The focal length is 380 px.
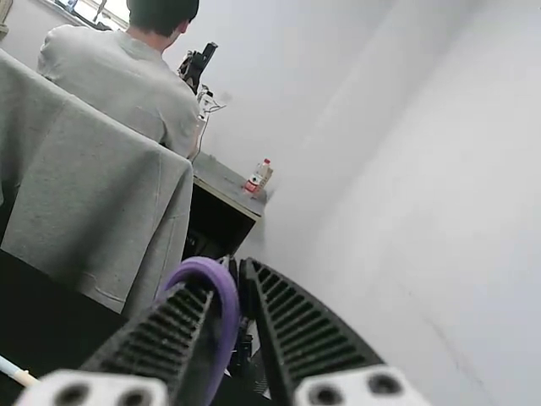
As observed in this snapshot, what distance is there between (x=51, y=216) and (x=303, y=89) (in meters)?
1.886

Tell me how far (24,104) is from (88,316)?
39.9 cm

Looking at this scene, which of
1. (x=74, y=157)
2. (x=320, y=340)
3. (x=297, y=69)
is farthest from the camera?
(x=297, y=69)

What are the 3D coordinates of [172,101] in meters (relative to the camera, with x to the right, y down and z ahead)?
(-0.241, -0.257, 0.999)

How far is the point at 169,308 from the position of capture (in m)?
0.099

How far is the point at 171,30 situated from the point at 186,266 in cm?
103.8

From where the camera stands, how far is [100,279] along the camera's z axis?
2.580 feet

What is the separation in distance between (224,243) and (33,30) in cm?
148.9

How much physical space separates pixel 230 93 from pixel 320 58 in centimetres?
59.3

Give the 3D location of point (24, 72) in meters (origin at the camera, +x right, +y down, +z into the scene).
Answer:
(-0.424, -0.224, 0.676)

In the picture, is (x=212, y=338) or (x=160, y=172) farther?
(x=160, y=172)

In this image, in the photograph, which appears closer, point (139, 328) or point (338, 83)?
point (139, 328)

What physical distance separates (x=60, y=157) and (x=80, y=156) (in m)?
0.037

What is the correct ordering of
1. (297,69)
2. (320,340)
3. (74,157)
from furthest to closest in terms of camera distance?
(297,69)
(74,157)
(320,340)

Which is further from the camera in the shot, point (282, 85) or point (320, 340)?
point (282, 85)

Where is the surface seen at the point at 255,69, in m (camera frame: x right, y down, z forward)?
(-0.058, -0.785, 2.319)

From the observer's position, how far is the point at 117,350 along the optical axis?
0.083m

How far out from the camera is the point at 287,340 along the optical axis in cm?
9.0

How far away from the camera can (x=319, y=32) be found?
7.614 ft

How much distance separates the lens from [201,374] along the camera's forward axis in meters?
0.093

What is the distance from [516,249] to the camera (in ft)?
2.845

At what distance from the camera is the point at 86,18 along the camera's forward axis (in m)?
2.140

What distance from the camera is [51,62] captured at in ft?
2.978
